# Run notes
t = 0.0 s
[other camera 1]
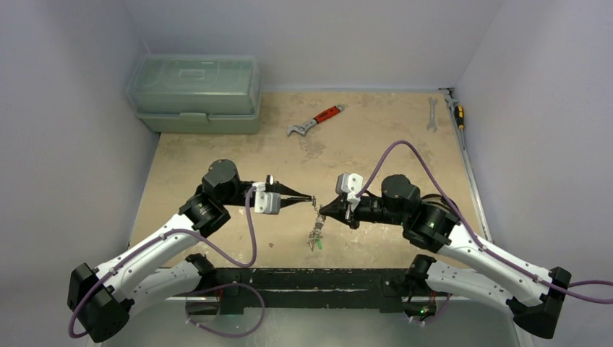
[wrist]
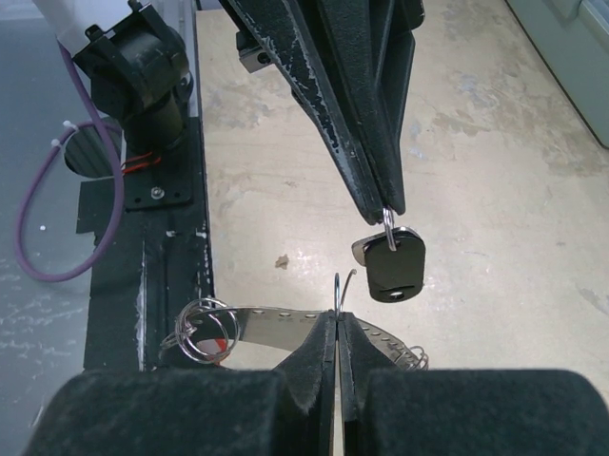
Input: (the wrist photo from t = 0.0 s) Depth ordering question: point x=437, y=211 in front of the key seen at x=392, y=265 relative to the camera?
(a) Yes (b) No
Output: (b) No
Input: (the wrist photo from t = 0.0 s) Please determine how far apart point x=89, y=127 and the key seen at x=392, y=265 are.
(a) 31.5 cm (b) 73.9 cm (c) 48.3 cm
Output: (c) 48.3 cm
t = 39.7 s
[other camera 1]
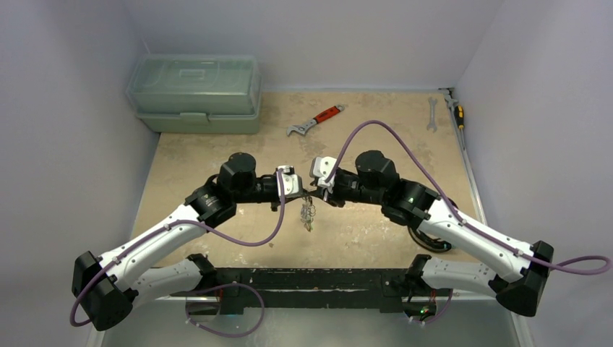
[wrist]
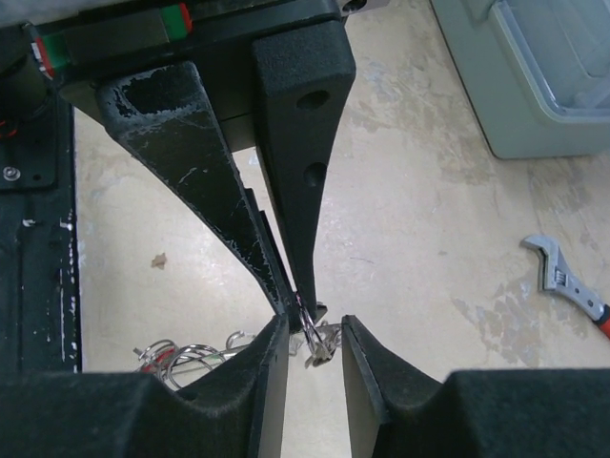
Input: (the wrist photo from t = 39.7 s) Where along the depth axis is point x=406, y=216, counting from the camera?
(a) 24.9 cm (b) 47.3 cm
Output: (b) 47.3 cm
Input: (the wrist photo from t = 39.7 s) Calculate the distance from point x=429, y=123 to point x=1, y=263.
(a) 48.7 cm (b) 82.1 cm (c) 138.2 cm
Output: (a) 48.7 cm
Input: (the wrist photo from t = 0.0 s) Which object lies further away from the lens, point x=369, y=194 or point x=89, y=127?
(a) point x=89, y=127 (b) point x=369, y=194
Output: (a) point x=89, y=127
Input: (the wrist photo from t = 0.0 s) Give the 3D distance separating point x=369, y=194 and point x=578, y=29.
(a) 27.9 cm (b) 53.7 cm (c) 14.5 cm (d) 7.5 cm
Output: (b) 53.7 cm
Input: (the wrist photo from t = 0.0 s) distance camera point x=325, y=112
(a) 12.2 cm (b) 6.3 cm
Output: (a) 12.2 cm
